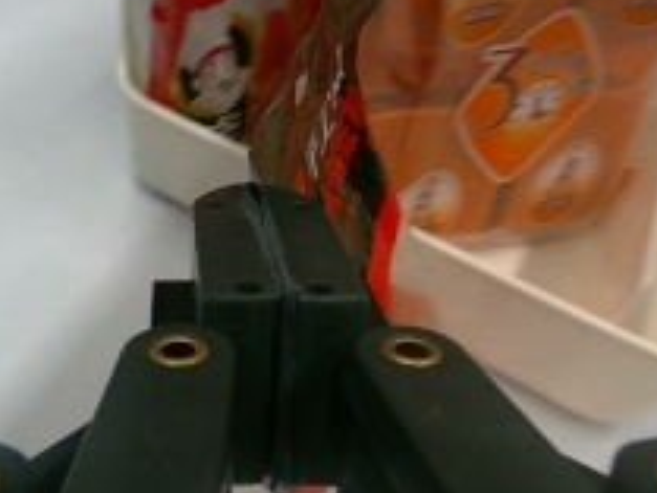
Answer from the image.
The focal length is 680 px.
* **distance camera to the point at (70, 10) (cm):** 35.6
* **straight-line distance the point at (444, 58) to the point at (70, 10) (cm):** 23.7
* **measured distance the point at (161, 224) to the point at (127, 61) (cm):** 6.4
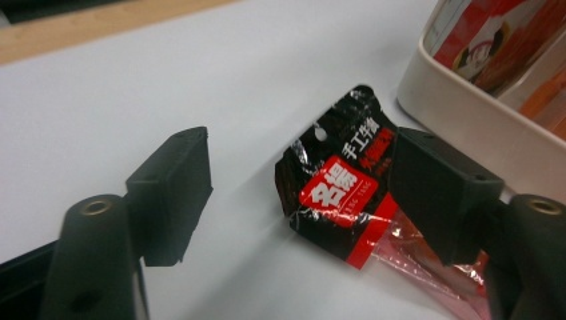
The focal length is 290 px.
* **distance camera to the point at (462, 239) (cm):** 7.8
* **straight-line distance the point at (222, 64) to the point at (258, 151) (cm):** 8.8
* **measured distance the point at (474, 108) to the point at (478, 304) (cm):** 11.4
